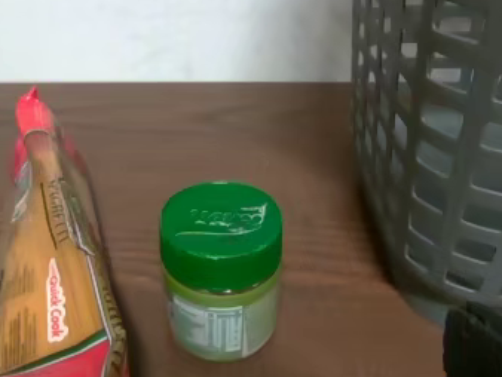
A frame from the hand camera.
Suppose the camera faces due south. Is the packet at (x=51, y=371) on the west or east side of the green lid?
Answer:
east
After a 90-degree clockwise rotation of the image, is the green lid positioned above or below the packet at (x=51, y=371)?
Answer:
below
